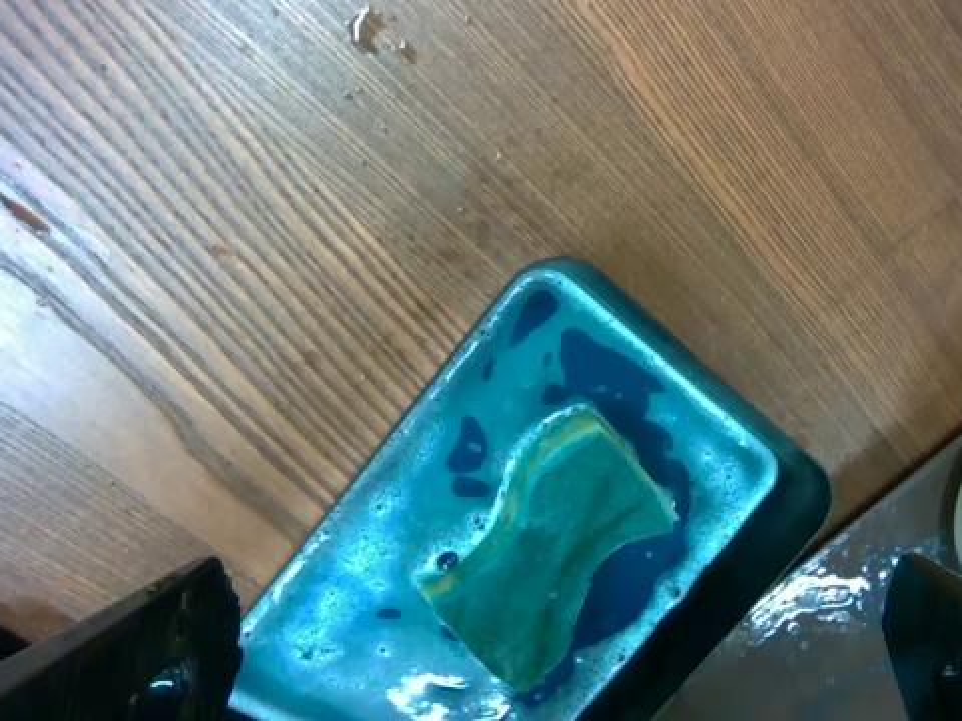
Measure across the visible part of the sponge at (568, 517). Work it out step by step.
True size: about 11.7 cm
Edges: (463, 642), (629, 447)
Size in the image = sqrt((629 - 463)^2 + (642 - 447)^2) = 256 px
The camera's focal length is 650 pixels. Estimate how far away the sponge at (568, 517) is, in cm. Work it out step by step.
Distance = focal length * true size / size in the image = 650 * 11.7 / 256 = 29.7 cm
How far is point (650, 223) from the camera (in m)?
0.29
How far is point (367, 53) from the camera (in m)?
0.26
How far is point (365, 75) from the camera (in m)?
0.26
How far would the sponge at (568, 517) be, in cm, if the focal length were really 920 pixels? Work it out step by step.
Distance = focal length * true size / size in the image = 920 * 11.7 / 256 = 42.0 cm
